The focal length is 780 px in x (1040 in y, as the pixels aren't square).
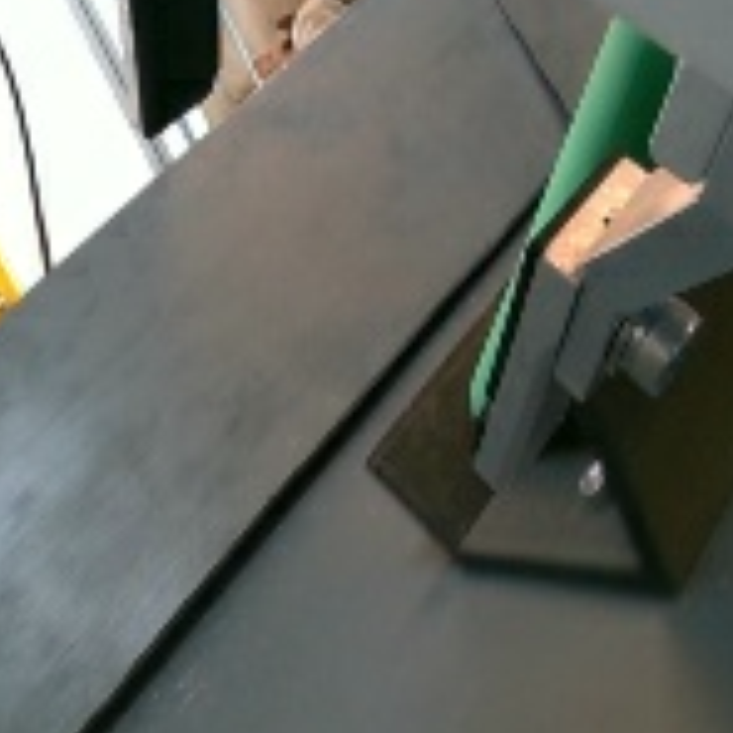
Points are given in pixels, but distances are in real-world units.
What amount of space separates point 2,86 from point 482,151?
35.1 cm

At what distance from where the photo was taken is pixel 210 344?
0.442 meters

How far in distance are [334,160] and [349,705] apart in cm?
33.2

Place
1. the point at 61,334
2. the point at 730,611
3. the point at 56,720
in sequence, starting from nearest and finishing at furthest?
the point at 730,611, the point at 56,720, the point at 61,334

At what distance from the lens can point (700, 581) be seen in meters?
0.203

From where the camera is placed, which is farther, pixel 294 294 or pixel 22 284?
pixel 22 284

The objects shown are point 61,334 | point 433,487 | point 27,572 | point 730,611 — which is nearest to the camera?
point 730,611

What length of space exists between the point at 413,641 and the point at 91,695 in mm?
168

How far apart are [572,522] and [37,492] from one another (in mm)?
277

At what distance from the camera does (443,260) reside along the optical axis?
481mm

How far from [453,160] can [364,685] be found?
1.097ft

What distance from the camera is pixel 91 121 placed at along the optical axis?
586 millimetres

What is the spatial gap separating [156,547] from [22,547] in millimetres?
69

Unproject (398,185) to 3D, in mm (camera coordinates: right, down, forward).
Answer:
(20, -88, 514)

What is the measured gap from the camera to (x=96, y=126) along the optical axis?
587mm

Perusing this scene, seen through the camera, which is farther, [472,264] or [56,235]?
[56,235]

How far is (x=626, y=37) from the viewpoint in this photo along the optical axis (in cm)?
18.8

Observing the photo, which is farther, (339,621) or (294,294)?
(294,294)

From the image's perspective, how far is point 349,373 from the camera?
434 millimetres

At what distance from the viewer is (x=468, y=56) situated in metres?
0.587

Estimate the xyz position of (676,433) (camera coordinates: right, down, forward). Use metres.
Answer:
(0.079, 0.013, 0.209)

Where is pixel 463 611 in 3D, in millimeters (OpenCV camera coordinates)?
(30, 59, 251)

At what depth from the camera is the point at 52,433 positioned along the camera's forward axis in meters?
0.407
